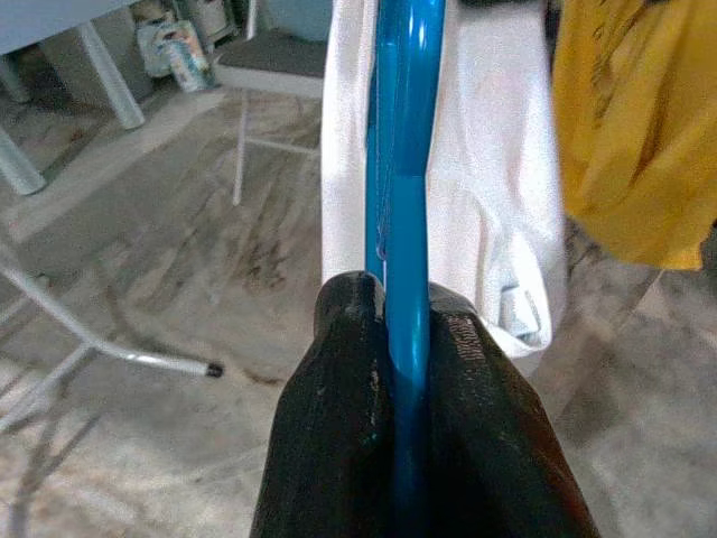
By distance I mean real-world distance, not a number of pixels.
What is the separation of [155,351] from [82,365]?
14.4 centimetres

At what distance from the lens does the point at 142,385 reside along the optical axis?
0.87m

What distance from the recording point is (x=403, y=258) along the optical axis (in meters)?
0.07

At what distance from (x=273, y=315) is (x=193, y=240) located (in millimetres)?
329

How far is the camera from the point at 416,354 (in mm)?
66

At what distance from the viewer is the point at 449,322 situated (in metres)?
0.07

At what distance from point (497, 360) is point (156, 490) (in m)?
0.84

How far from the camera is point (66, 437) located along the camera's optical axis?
2.666 feet

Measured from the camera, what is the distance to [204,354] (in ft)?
2.96

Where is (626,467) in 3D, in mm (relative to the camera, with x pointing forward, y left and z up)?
(735, -428, -325)

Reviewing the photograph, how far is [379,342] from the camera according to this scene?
6.9cm

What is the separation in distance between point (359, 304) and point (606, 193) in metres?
0.80

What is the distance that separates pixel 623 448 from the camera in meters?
0.76

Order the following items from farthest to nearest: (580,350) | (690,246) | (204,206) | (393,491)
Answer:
(204,206), (580,350), (690,246), (393,491)

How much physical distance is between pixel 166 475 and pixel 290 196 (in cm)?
71.7

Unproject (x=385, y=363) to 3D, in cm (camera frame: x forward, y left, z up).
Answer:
(6.7, -0.3, -1.4)

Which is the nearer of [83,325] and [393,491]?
[393,491]

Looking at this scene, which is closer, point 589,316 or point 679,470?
point 679,470

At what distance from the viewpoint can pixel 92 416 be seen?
2.737ft

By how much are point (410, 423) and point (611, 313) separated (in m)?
1.03

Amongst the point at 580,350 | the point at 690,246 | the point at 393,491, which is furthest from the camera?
the point at 580,350

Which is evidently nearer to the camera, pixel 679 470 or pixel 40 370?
pixel 679 470

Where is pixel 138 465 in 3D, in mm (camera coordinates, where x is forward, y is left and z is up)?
(772, 380, -338)
